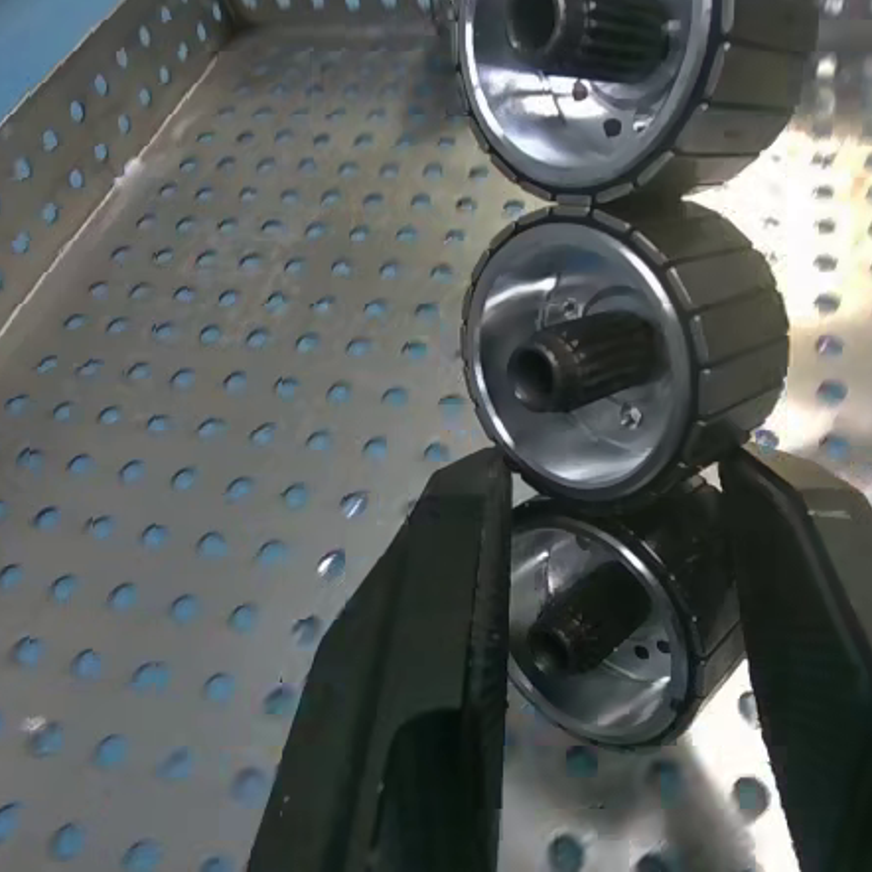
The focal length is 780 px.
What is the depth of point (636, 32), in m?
0.077
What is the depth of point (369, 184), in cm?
24.2
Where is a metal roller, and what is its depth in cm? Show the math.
Pixel: (634, 58)
Endpoints: (458, 64), (803, 64)
Size in pixels = 803 - 458 = 345 px
True size ≈ 3.8 cm
Distance from the camera = focal length * true size / size in pixels = 780 * 3.8 / 345 = 8.6 cm
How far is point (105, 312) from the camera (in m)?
0.219
